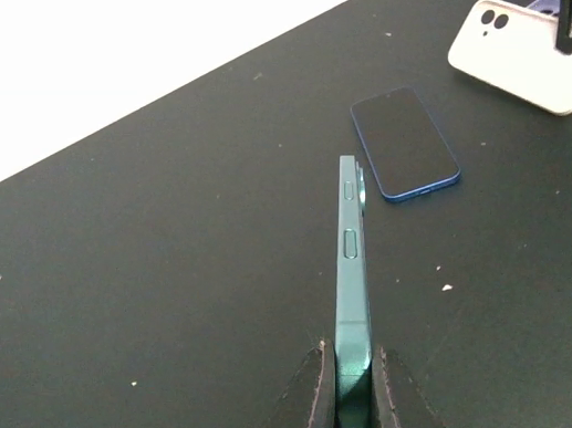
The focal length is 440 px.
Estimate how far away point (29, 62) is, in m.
0.504
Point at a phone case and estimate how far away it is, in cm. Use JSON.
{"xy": [502, 47], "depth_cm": 43.8}
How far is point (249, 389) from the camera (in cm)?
29.5
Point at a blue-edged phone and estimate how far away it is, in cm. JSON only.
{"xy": [412, 160], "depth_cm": 39.2}
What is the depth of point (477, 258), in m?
0.321
